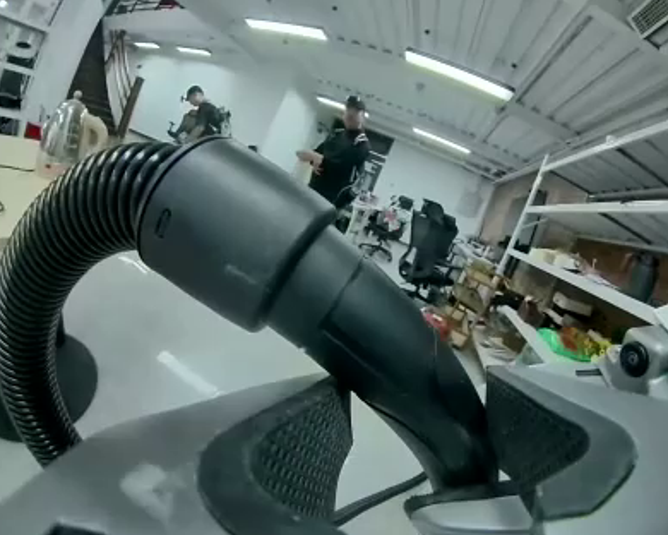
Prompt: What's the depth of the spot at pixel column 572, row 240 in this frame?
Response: 174.7 cm

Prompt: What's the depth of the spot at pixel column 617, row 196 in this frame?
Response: 122.2 cm

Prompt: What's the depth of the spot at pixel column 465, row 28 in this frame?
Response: 166.9 cm

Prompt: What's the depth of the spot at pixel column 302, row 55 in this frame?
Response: 395.8 cm

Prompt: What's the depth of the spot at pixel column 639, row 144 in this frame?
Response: 64.0 cm

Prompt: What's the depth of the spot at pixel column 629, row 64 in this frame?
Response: 77.3 cm

